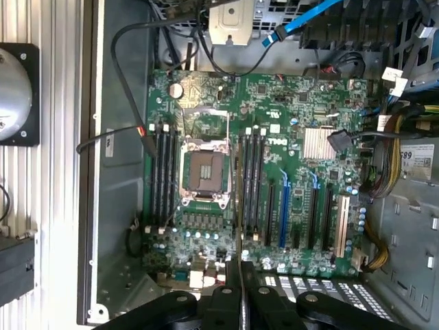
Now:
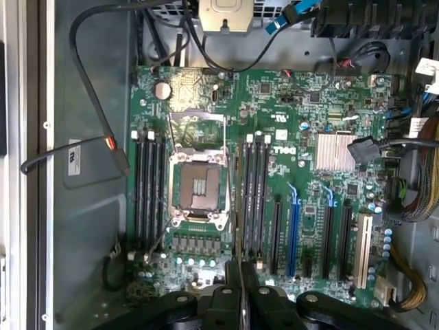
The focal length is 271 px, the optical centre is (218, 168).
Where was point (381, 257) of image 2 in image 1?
[356, 232]
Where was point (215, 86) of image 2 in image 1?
[220, 87]
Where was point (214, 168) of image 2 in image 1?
[218, 156]
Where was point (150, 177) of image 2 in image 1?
[164, 163]
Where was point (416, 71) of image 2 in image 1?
[382, 77]
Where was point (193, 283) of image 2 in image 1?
[200, 253]
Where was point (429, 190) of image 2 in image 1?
[389, 171]
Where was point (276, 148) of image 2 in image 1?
[270, 140]
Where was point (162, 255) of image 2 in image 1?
[173, 229]
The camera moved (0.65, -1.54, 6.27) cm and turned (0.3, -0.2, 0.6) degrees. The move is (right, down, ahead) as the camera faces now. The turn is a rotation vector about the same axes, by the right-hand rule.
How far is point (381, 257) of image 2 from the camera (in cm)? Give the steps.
Same point in image 1: (356, 232)
Lens distortion: small
Without the rotation = (356, 232) rotated by (-0.3, 0.2, -0.6) degrees = (358, 232)
Disparity in y = 232 - 257 = -25 px
Pixels from centre = 232 - 168 = 64 px
Depth = (focal length * move down - pixels from centre * move ahead) / disparity = (271 * (-1.54) - 64 * 6.27) / (-25) = (-417.34 - 401.28) / (-25) = -818.62 / (-25) = 32.7 cm
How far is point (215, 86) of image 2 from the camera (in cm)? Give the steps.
Same point in image 1: (220, 87)
Lens distortion: small
Without the rotation = (220, 87) rotated by (-0.3, 0.2, -0.6) degrees = (220, 89)
Disparity in x = 220 - 215 = 5 px, too small to triangulate
Estimated depth: about 31.4 cm
